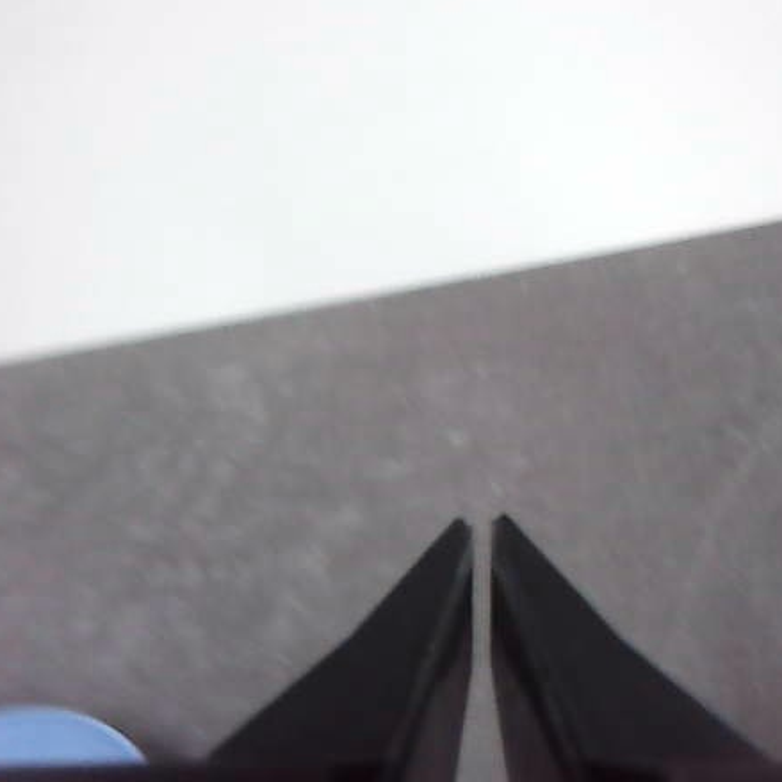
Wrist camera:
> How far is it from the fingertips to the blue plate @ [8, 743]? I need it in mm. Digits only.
318
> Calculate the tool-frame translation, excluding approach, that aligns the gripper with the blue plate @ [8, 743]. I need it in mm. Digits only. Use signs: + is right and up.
-196, -201
